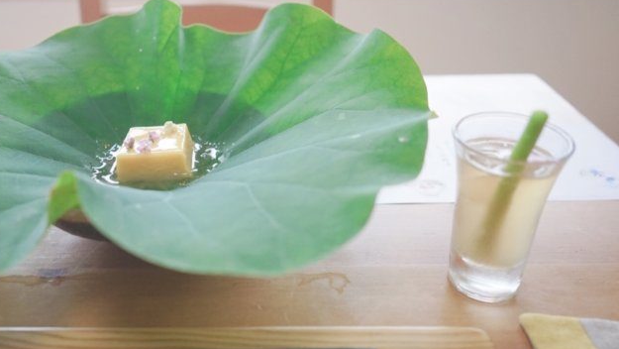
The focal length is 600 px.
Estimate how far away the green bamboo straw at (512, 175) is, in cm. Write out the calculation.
Edge pixels: (541, 109), (478, 252)
True span: about 13.1 cm
Span in the image = sqrt((541 - 478)^2 + (252 - 109)^2) = 156 px
Depth = focal length * true span / span in the image = 600 * 13.1 / 156 = 50.4 cm
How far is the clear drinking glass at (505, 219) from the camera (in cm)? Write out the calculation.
Edge pixels: (514, 113), (507, 301)
True span: about 16.9 cm
Span in the image = sqrt((514 - 507)^2 + (301 - 113)^2) = 188 px
Depth = focal length * true span / span in the image = 600 * 16.9 / 188 = 53.9 cm
